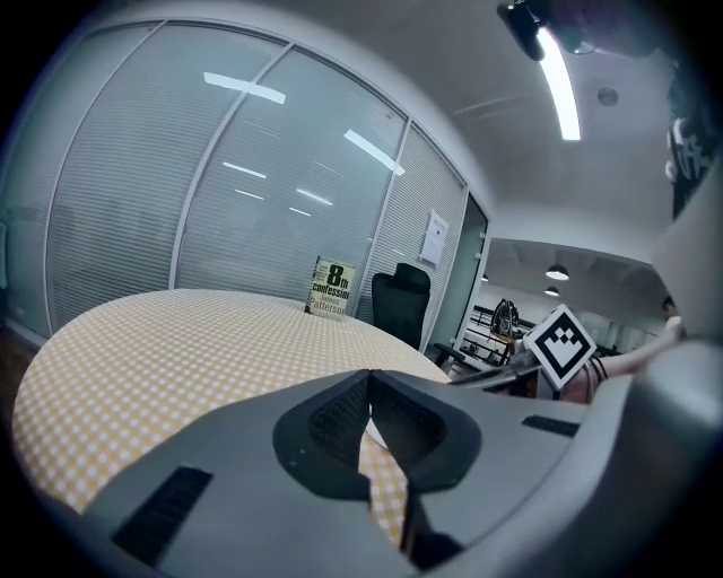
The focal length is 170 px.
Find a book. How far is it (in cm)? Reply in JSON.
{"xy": [333, 290], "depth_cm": 70.3}
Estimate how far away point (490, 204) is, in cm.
213.4
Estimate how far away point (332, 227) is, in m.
0.98
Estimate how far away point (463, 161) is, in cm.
157.9
